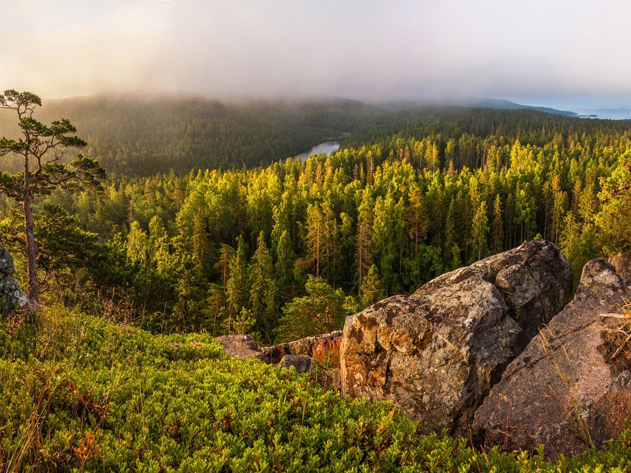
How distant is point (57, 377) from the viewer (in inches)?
205

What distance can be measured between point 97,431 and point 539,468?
4856mm

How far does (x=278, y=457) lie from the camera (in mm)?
4011

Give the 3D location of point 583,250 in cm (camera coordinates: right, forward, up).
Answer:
(2507, 3266, -129)

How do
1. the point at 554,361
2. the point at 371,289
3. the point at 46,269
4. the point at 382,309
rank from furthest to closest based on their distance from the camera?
the point at 371,289, the point at 46,269, the point at 382,309, the point at 554,361

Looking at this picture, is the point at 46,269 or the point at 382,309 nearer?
the point at 382,309

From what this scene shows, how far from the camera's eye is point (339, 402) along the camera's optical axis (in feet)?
17.6

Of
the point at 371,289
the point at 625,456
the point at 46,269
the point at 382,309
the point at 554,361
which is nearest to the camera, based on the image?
the point at 625,456

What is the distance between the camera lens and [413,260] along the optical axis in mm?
67309

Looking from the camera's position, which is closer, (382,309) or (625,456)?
(625,456)

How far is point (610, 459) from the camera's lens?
3988mm

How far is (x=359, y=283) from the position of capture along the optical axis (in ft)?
207

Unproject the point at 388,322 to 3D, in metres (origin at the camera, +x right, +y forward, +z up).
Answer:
(2.04, 10.05, -2.38)

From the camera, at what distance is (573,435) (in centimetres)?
654

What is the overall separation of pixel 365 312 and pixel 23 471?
811 cm

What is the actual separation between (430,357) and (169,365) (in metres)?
6.17

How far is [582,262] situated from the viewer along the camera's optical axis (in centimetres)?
3178

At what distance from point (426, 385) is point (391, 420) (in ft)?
17.2

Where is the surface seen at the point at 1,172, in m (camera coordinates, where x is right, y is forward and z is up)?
(-15.39, 19.46, 3.17)

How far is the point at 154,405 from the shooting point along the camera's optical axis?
4.99 m

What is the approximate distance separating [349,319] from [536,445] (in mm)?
7879

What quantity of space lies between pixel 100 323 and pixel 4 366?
364cm

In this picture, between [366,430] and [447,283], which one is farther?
[447,283]
